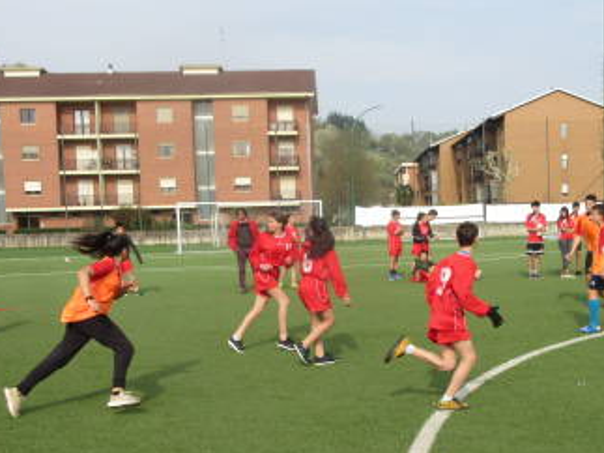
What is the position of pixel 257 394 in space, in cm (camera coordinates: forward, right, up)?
(832, -45, -171)

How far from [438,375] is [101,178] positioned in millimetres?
56096

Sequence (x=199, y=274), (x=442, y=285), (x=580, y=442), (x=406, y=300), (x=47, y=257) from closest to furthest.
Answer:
1. (x=580, y=442)
2. (x=442, y=285)
3. (x=406, y=300)
4. (x=199, y=274)
5. (x=47, y=257)

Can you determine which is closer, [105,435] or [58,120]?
[105,435]

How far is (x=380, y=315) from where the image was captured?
1441 centimetres

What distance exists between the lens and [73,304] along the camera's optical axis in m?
7.73

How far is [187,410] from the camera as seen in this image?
7747 mm

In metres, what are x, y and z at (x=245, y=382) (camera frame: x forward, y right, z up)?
(8.94, -0.61, -1.71)

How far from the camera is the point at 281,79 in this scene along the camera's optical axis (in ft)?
211

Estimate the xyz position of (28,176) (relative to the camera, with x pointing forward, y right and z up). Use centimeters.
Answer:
(6200, -1946, 342)

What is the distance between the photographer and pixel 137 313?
15933 mm

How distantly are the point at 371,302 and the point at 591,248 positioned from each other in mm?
5212

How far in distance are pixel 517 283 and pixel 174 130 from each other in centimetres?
4563

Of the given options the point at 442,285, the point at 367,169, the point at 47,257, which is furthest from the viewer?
the point at 367,169

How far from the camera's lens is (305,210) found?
179 ft

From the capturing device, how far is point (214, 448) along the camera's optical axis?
639 cm

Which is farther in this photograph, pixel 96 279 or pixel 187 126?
pixel 187 126

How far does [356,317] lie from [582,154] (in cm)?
6216

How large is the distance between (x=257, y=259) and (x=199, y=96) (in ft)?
170

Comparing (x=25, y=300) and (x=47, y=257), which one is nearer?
(x=25, y=300)

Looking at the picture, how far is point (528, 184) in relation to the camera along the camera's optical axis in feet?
234

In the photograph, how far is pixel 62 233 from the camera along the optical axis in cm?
5125

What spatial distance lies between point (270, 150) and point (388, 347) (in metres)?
52.3
